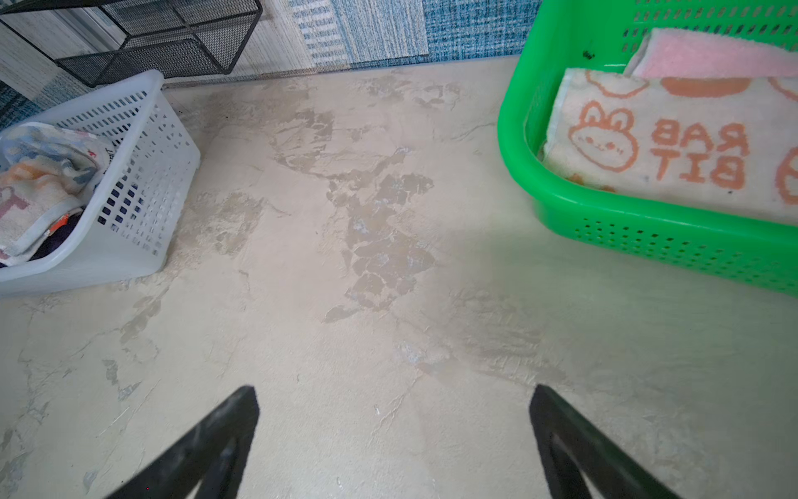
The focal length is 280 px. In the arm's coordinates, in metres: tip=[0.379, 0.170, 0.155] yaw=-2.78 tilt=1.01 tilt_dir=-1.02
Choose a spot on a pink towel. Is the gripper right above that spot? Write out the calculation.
Pink towel: pixel (708, 54)
Where the gripper would land: (443, 410)
Error right in the picture ≈ 0.249 m
Error up in the picture ≈ 0.244 m
Picture right, in the arm's axes = (cos(yaw), sin(yaw)) = (cos(-2.78), sin(-2.78)) = (-0.935, -0.354)
Picture up, in the arm's axes = (-sin(yaw), cos(yaw)) = (0.354, -0.935)
Move = error right · picture right + error up · picture up = 0.249 · (-0.935, -0.354) + 0.244 · (0.354, -0.935) = (-0.146, -0.316) m
New position = tip + move = (0.379, 0.170) + (-0.146, -0.316) = (0.233, -0.146) m
Distance to move = √((-0.146)² + (-0.316)²) = 0.348 m
Lined up (within 0.02 m)? 0.348 ≥ 0.02, so no
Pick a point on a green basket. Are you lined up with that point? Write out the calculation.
Green basket: pixel (518, 142)
Where the gripper would land: (443, 410)
Error right in the picture ≈ 0.072 m
Error up in the picture ≈ 0.136 m
Picture right, in the arm's axes = (cos(yaw), sin(yaw)) = (cos(-2.78), sin(-2.78)) = (-0.935, -0.354)
Picture up, in the arm's axes = (-sin(yaw), cos(yaw)) = (0.354, -0.935)
Move = error right · picture right + error up · picture up = 0.072 · (-0.935, -0.354) + 0.136 · (0.354, -0.935) = (-0.019, -0.153) m
New position = tip + move = (0.379, 0.170) + (-0.019, -0.153) = (0.360, 0.017) m
Distance to move = √((-0.019)² + (-0.153)²) = 0.154 m
Lined up (within 0.02 m)? 0.154 ≥ 0.02, so no
